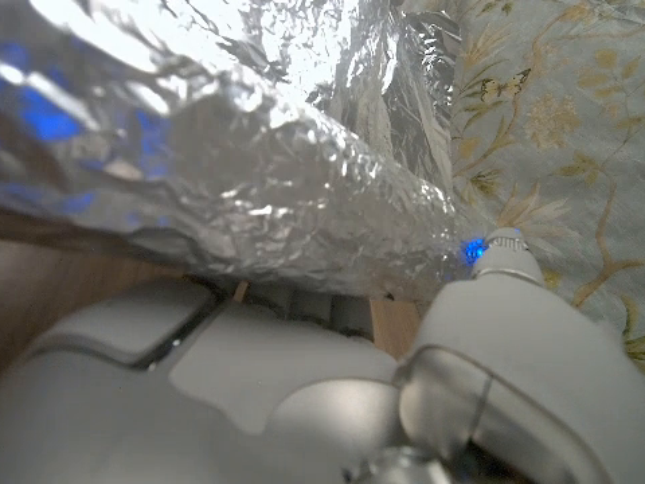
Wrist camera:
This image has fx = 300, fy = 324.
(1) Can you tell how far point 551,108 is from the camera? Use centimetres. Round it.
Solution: approximately 47 centimeters
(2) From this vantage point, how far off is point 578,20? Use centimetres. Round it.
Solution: approximately 48 centimeters
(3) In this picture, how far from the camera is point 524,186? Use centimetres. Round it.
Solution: approximately 46 centimeters
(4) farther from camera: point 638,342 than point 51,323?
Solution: yes
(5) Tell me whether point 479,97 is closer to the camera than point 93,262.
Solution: no
